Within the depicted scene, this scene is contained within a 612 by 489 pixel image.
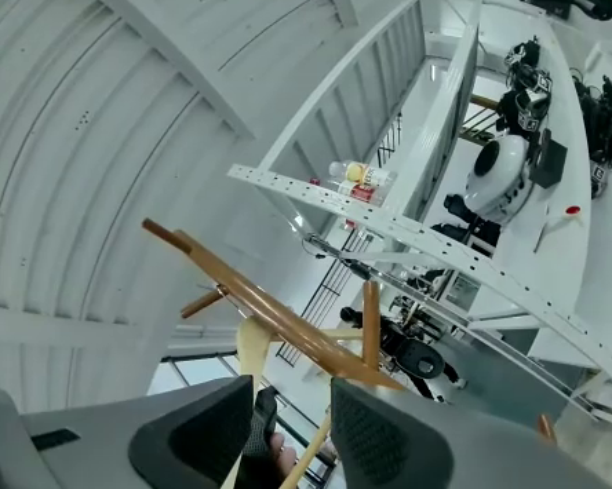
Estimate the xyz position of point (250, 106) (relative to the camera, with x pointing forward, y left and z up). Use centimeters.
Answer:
(152.6, 43.1, 112.4)

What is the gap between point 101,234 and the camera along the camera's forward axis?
100.7cm

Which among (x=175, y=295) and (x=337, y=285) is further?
(x=337, y=285)

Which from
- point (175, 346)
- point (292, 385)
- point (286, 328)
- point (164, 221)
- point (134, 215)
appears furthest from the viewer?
point (292, 385)

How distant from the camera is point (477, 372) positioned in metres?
1.446

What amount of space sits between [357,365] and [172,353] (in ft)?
16.612

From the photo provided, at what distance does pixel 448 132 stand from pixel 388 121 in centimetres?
51.4

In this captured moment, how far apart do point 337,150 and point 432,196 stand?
1.686 feet

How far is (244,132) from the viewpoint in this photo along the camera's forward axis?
1502mm

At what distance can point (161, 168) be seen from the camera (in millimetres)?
1213

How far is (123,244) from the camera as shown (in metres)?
1.155

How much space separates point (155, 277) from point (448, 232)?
3.300 metres

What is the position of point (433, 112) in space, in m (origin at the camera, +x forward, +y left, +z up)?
(0.476, -0.338, 0.360)

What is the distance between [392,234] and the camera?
0.416 m

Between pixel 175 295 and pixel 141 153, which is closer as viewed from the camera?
pixel 141 153

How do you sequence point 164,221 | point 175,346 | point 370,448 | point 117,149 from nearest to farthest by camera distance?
point 370,448
point 117,149
point 164,221
point 175,346

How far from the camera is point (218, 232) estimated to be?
5.927 ft

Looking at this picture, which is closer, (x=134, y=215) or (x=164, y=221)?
(x=134, y=215)

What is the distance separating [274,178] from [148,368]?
229.7cm

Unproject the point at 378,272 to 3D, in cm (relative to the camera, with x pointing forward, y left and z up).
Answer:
(93.1, -33.4, -12.2)

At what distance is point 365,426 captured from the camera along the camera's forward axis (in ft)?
0.220

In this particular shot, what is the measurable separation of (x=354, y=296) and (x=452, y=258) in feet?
17.871

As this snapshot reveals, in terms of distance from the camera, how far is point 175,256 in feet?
5.049
